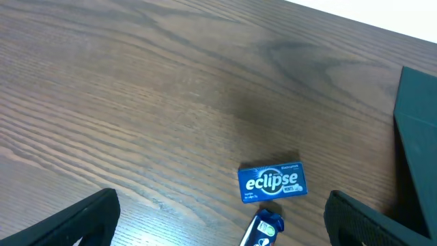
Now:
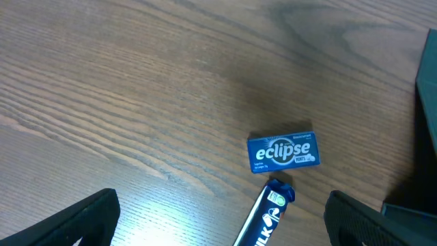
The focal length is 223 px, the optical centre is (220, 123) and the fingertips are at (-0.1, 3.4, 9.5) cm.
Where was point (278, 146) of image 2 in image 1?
[267, 176]
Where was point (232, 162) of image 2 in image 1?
[223, 192]
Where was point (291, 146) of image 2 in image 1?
[279, 176]
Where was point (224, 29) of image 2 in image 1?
[217, 64]
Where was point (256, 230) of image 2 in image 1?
out of view
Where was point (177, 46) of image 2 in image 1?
[172, 80]
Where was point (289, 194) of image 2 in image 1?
[278, 223]
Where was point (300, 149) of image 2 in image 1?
[288, 180]
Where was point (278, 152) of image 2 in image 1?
[267, 182]
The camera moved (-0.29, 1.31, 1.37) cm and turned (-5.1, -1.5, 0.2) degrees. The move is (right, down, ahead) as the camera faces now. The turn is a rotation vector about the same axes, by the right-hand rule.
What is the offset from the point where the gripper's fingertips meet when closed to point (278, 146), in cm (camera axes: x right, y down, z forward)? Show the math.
Same point in image 1: (267, 176)
Lens distortion: small
Corrected for the turn = (267, 176) rotated by (5.1, 1.5, -0.2) degrees = (272, 155)
Shift in y = 155 − 146 = 9 px, too small to triangulate
Estimated depth ≈ 24.9 cm
Right of the camera = (x − centre x) × depth ÷ focal length = (278 − 220) × 24.9 ÷ 223 = 6.5 cm
Down from the camera = (y − centre y) × depth ÷ focal length = (146 − 123) × 24.9 ÷ 223 = 2.6 cm
Offset = (right, down, depth) − fingertips = (6.5, 2.6, 24.9) − (-0.1, 3.4, 9.5) = (6.6, -0.8, 15.4) cm
Would the fingertips close on that exact spot? no
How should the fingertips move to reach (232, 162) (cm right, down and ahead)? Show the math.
Same point in image 1: (223, 192)
Lens distortion: small
Corrected for the turn = (223, 192) rotated by (5.1, 1.5, -0.2) degrees = (229, 171)
Shift in y = 171 − 162 = 9 px, too small to triangulate
Estimated depth ≈ 26.9 cm
Right of the camera = (x − centre x) × depth ÷ focal length = (232 − 220) × 26.9 ÷ 223 = 1.4 cm
Down from the camera = (y − centre y) × depth ÷ focal length = (162 − 123) × 26.9 ÷ 223 = 4.7 cm
Offset = (right, down, depth) − fingertips = (1.4, 4.7, 26.9) − (-0.1, 3.4, 9.5) = (1.5, 1.3, 17.4) cm
Would the fingertips close on that exact spot? no
